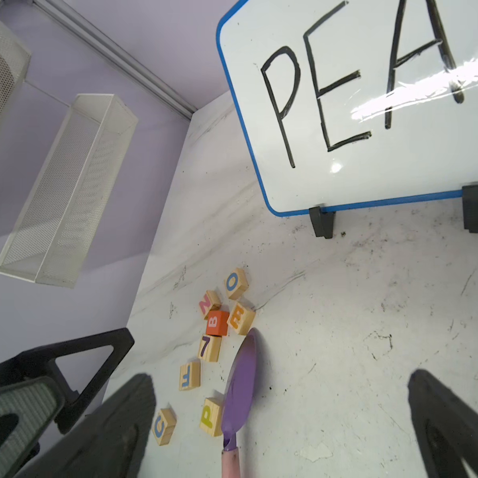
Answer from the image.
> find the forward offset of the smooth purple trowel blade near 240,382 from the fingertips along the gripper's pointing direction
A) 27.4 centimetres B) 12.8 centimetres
B) 12.8 centimetres
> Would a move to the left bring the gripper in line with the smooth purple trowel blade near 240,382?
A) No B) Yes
B) Yes
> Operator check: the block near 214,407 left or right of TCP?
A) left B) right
A) left
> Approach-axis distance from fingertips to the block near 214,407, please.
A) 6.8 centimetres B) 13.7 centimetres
B) 13.7 centimetres
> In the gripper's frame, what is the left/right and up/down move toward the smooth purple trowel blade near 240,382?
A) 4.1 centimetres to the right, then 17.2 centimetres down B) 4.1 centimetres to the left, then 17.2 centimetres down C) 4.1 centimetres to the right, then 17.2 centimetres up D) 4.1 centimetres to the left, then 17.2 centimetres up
B) 4.1 centimetres to the left, then 17.2 centimetres down
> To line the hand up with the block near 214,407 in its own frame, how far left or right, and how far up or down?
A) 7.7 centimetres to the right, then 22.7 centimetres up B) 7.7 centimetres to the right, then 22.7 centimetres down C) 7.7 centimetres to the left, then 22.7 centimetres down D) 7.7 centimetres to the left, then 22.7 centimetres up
C) 7.7 centimetres to the left, then 22.7 centimetres down
